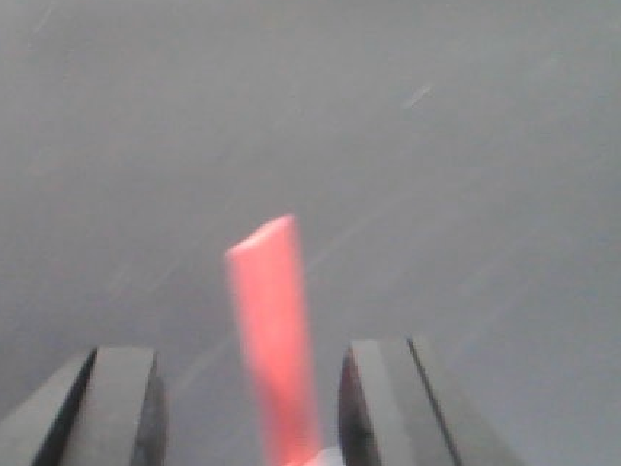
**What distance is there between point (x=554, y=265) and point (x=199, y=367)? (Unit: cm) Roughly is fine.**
14 cm

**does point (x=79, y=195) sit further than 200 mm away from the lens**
Yes

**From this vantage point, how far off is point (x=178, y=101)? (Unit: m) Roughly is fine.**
0.32 m

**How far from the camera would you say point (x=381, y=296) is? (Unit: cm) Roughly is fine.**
27 cm

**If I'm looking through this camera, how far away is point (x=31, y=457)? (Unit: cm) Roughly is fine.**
8 cm

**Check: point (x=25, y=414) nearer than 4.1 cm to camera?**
No

